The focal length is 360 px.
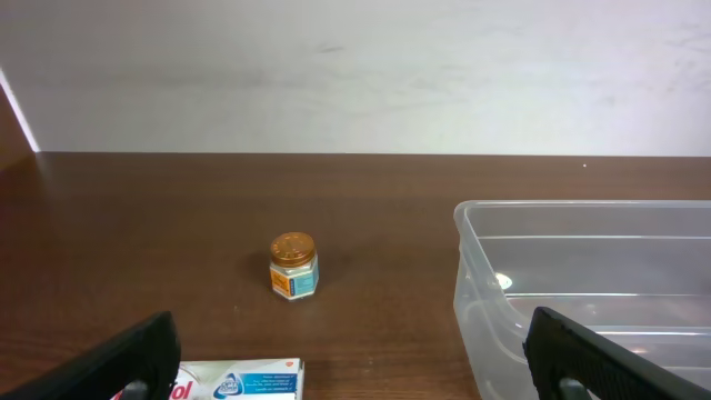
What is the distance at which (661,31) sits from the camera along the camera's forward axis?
21.43 inches

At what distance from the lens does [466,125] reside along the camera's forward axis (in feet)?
2.023

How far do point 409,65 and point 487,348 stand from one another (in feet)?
1.482

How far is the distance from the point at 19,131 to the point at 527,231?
77.5cm

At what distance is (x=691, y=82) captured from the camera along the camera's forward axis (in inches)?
22.89

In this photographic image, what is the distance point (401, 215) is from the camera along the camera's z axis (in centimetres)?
46.9

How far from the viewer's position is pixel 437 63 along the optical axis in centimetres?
56.8

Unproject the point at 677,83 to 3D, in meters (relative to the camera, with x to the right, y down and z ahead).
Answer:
(0.522, -0.191, 0.583)

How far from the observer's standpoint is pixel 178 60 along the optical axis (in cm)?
56.1

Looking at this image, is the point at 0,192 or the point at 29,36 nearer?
the point at 0,192

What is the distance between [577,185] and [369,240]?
1.157ft

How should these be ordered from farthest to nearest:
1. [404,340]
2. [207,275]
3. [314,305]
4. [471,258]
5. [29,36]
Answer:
[29,36], [207,275], [314,305], [404,340], [471,258]

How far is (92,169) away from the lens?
1.879 feet

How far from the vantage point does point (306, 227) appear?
441mm

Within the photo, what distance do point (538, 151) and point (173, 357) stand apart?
0.674 meters

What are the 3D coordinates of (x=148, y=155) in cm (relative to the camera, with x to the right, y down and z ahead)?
(-36.4, -8.0, 62.3)

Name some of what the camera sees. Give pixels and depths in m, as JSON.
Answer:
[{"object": "white medicine box", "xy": [239, 381], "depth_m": 0.228}, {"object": "small gold-lidded jar", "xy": [294, 265], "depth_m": 0.319}]

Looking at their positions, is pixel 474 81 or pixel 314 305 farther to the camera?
pixel 474 81
